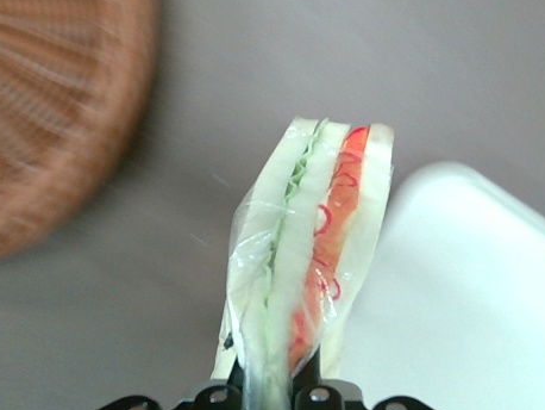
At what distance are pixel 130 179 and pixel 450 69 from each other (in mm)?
214

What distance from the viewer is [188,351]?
33.0 cm

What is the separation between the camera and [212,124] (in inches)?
11.65

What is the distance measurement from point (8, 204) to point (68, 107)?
0.066 metres

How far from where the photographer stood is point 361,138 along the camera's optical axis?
16.9cm

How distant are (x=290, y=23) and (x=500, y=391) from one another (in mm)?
289

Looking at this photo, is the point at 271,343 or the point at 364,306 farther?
the point at 364,306

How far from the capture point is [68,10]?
277 millimetres

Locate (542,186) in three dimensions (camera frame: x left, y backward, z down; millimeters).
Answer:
(-176, -285, -12)

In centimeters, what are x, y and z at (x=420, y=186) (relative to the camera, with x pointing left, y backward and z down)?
(-9.6, -29.0, -1.2)

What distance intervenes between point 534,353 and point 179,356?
251 millimetres

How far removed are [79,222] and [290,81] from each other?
16.7cm

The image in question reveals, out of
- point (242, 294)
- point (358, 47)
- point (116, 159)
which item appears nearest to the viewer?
point (242, 294)

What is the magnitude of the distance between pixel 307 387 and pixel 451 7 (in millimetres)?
245

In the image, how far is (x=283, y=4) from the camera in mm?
278

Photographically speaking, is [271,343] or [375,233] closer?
[271,343]

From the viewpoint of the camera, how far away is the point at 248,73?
0.944 feet

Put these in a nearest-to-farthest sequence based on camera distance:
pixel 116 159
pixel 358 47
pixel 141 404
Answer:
pixel 141 404
pixel 358 47
pixel 116 159

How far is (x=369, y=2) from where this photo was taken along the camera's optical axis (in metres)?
0.274

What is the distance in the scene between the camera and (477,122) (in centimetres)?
28.1

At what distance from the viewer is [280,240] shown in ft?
0.477

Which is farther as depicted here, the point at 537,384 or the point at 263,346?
the point at 537,384

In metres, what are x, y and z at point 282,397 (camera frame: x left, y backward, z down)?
(-0.003, -0.121, 0.051)
